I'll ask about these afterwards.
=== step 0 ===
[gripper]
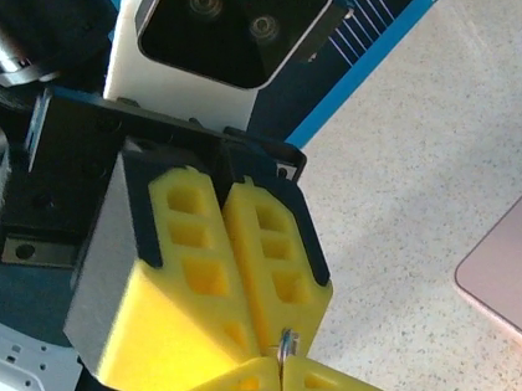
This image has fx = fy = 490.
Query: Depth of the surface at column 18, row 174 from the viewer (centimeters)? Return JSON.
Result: {"result_cm": 14.1}
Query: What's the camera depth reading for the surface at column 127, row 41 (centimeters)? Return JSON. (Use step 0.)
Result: {"result_cm": 14.4}
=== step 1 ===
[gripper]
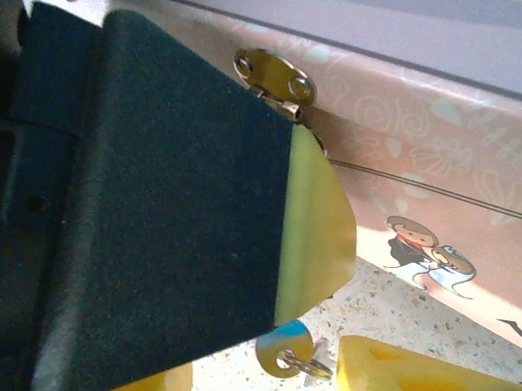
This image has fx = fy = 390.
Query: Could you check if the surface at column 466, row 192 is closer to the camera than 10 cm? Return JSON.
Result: {"result": true}
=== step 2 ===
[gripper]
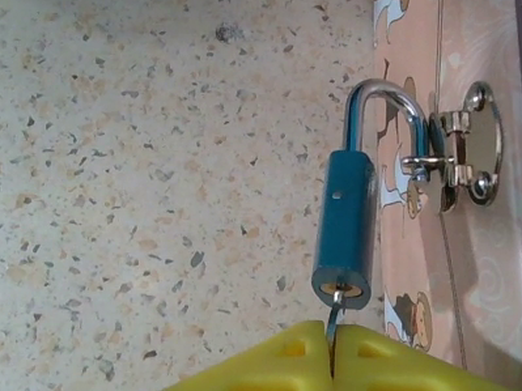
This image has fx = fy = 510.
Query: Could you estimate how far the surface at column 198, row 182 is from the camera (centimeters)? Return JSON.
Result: {"result_cm": 16.0}
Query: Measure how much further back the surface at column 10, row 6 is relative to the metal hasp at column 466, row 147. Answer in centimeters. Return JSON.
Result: {"result_cm": 7.1}
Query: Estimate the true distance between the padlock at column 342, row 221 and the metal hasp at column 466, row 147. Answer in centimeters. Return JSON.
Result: {"result_cm": 2.7}
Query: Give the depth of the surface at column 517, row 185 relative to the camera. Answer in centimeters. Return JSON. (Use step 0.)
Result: {"result_cm": 44.9}
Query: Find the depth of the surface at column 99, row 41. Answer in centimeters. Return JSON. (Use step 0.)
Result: {"result_cm": 19.7}
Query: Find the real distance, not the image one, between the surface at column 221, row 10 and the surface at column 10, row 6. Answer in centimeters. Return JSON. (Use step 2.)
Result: {"result_cm": 6.3}
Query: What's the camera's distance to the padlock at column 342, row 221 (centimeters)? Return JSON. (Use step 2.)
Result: {"result_cm": 9.2}
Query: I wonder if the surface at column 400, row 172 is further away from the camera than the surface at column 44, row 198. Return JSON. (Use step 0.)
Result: {"result": true}
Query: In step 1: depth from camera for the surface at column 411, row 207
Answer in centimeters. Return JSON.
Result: {"result_cm": 9.1}
